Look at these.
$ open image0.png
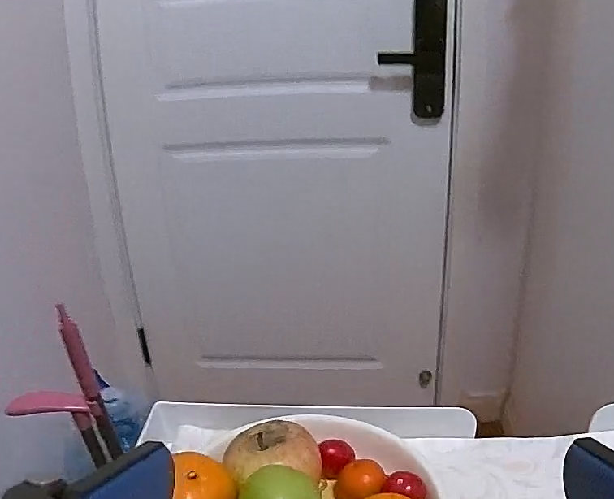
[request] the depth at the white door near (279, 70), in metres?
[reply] roughly 1.22m
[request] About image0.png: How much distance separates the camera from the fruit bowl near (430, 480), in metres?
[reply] roughly 0.41m
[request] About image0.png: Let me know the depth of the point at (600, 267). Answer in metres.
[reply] roughly 0.89m
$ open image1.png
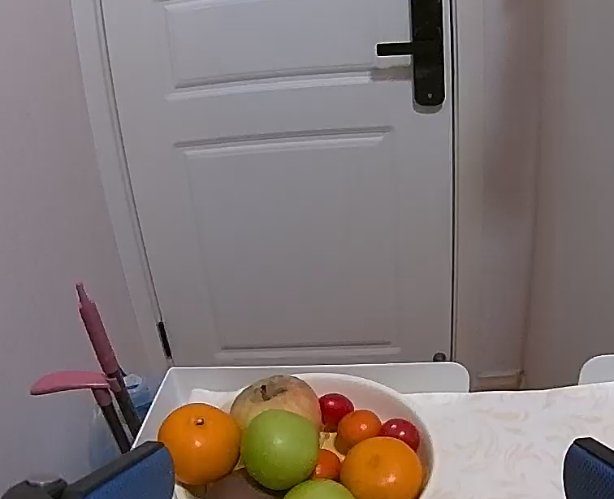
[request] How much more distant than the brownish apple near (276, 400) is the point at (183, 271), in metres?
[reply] roughly 1.06m
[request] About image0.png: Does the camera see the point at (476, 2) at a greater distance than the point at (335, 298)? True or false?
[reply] false
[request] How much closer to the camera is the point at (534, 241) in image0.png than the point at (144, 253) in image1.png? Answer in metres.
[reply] 0.21m
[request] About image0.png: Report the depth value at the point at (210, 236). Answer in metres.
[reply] roughly 1.39m
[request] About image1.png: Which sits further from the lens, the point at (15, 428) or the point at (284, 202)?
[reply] the point at (284, 202)
